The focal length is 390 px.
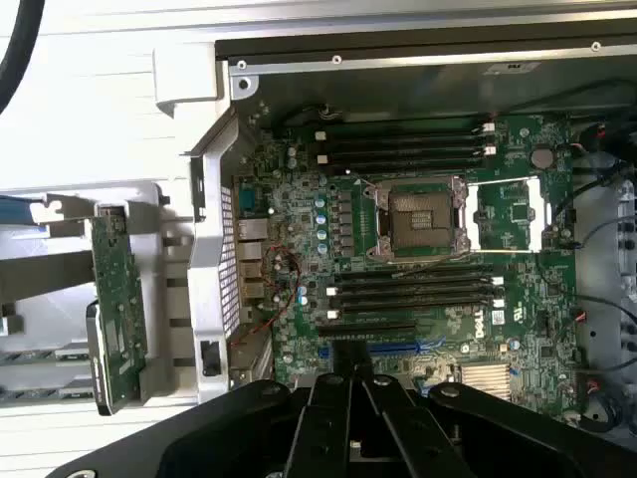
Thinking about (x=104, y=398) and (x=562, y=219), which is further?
(x=562, y=219)

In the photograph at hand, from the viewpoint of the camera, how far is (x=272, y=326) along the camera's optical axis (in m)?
0.36

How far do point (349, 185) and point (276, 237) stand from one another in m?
0.08

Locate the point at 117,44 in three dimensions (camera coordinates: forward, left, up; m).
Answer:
(0.371, 0.192, 0.190)

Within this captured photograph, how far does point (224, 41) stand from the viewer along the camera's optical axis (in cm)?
20.4

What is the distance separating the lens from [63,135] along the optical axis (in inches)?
14.71

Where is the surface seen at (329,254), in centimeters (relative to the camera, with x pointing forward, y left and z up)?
(36.0, -1.1, -1.0)

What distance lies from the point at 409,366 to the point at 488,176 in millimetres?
191

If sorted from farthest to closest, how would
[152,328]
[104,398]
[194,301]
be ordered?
[152,328], [104,398], [194,301]

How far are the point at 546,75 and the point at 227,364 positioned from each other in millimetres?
273

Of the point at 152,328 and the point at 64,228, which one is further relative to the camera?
the point at 152,328

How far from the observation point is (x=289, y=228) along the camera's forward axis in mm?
355

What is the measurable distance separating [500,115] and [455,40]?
0.575ft

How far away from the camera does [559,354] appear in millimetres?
368

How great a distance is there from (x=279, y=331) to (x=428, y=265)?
15.1 centimetres

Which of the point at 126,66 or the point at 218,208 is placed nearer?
the point at 218,208

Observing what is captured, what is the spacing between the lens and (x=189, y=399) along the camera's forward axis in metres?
0.38

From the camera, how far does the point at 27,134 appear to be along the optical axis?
0.37 meters

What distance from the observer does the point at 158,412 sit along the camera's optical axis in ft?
1.26

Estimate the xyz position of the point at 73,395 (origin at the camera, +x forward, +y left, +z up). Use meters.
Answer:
(0.355, 0.224, -0.140)

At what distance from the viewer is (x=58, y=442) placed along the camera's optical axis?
385mm

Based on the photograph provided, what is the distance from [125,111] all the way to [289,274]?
222mm

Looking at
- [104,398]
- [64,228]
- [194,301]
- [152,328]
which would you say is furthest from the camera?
[152,328]
